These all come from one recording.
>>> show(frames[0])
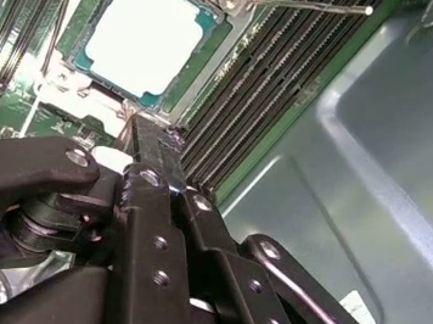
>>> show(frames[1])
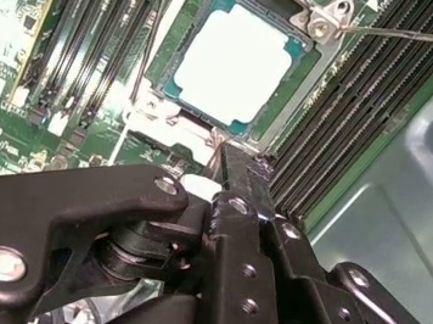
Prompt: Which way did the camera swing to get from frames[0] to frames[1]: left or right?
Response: left

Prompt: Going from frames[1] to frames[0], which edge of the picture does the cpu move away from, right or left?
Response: right

